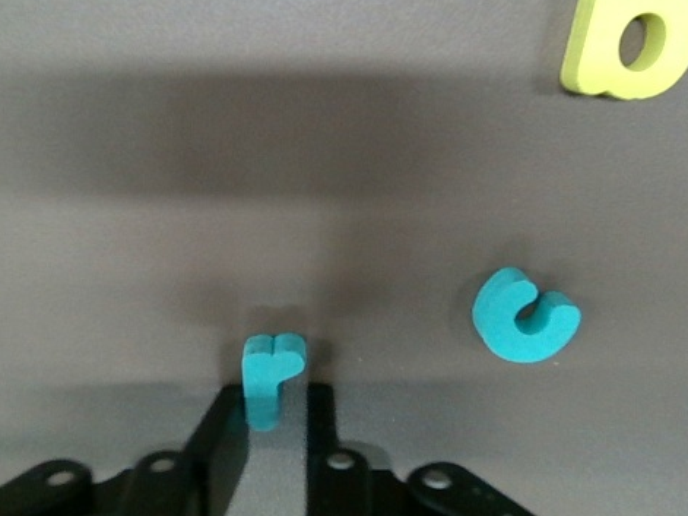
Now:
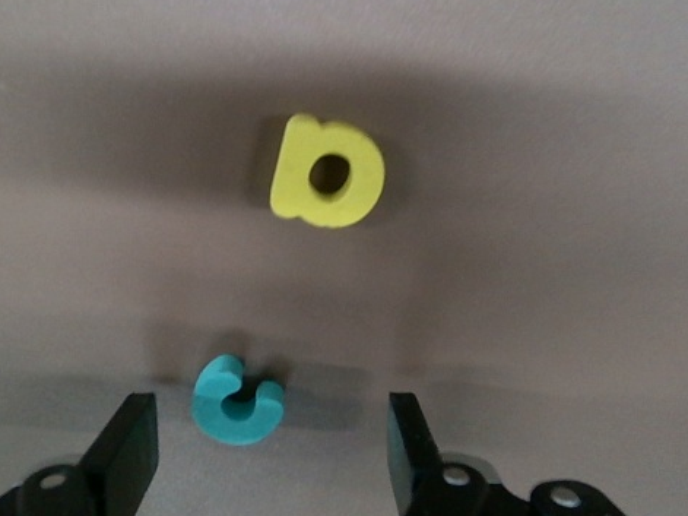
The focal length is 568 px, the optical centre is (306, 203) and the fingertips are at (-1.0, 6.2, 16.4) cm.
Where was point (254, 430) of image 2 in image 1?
[550, 342]
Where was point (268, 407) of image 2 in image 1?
[563, 313]
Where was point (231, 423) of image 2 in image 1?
[525, 336]
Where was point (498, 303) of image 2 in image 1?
out of view
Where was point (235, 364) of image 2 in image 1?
[521, 274]
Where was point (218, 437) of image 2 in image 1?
[510, 356]
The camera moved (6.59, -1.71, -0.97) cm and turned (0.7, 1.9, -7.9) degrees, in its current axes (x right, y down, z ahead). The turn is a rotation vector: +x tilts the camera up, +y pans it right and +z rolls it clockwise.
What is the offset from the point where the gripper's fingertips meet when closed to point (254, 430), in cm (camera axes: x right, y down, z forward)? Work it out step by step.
Match in image 1: (550, 342)
Lens distortion: small
Corrected for the turn = (550, 342) rotated by (-0.7, -1.9, 7.9) degrees = (507, 378)
Disparity in x = 507 - 254 = 253 px
Pixels from centre = 507 - 306 = 201 px
Depth = (focal length * move right - pixels from centre * move ahead) / disparity = (568 * 6.59 - 201 * (-0.97)) / 253 = (3743.12 - (-194.97)) / 253 = 3938.09 / 253 = 15.6 cm
Right of the camera = (x - centre x) * depth / focal length = (254 - 306) * 15.6 / 568 = -1.4 cm
Down from the camera = (y - centre y) * depth / focal length = (430 - 203) * 15.6 / 568 = 6.2 cm
Offset = (right, down, depth) - fingertips = (-1.4, 6.2, 15.6) - (-1.0, 6.2, 16.4) = (-0.4, 0.0, -0.8) cm
Between the fingers? yes
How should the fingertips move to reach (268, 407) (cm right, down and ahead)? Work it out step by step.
Match in image 1: (563, 313)
Lens distortion: small
Corrected for the turn = (563, 313) rotated by (-0.7, -1.9, 7.9) degrees = (524, 351)
Disparity in x = 524 - 268 = 256 px
Pixels from centre = 524 - 306 = 218 px
Depth = (focal length * move right - pixels from centre * move ahead) / disparity = (568 * 6.59 - 218 * (-0.97)) / 256 = (3743.12 - (-211.46)) / 256 = 3954.58 / 256 = 15.4 cm
Right of the camera = (x - centre x) * depth / focal length = (268 - 306) * 15.4 / 568 = -1.0 cm
Down from the camera = (y - centre y) * depth / focal length = (407 - 203) * 15.4 / 568 = 5.5 cm
Offset = (right, down, depth) - fingertips = (-1.0, 5.5, 15.4) - (-1.0, 6.2, 16.4) = (0.0, -0.7, -1.0) cm
Between the fingers? yes
